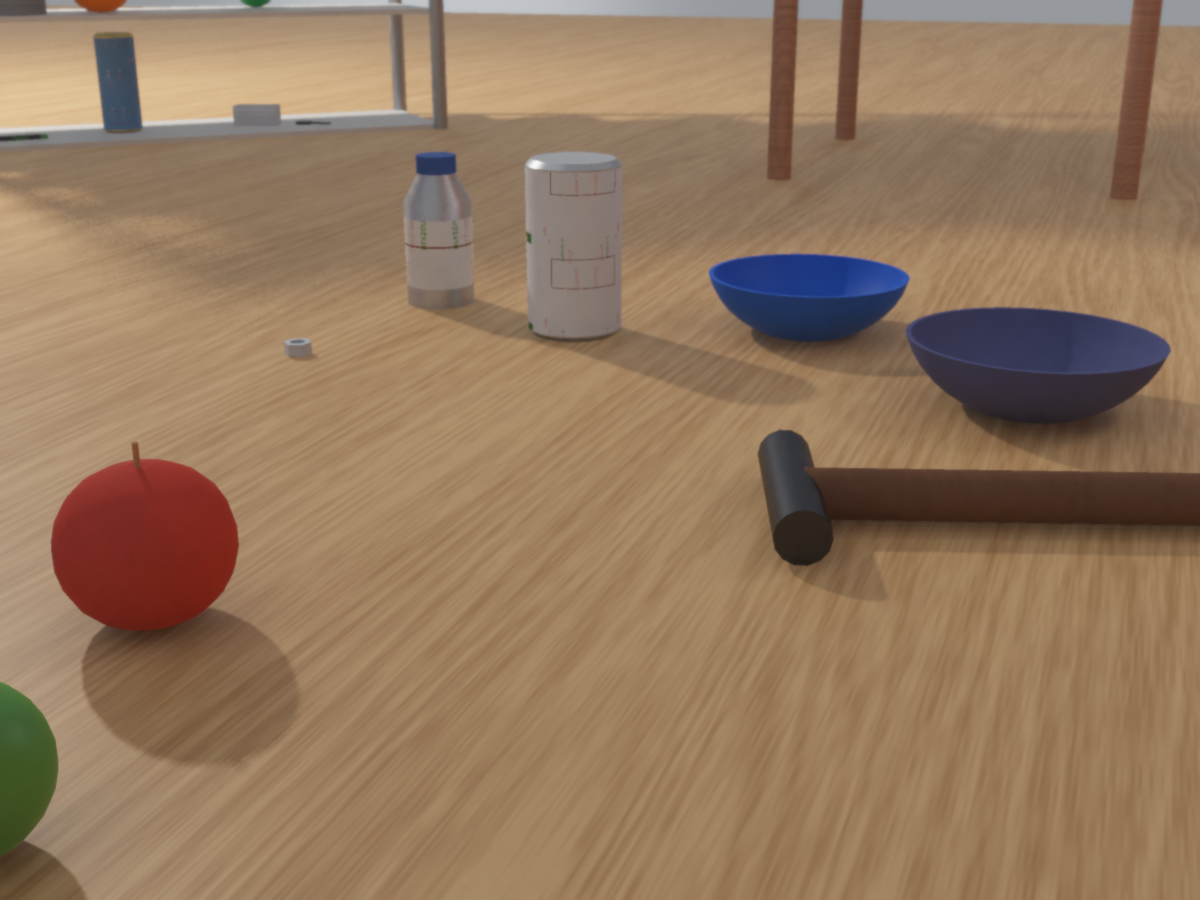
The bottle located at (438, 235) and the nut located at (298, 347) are 0.162m apart.
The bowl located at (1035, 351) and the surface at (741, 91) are 1.828m apart.
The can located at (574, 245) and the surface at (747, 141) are 1.076m apart.
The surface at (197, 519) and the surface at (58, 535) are 0.053m apart.
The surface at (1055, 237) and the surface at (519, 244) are 0.500m apart.
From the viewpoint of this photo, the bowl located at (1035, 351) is 0.900m away.
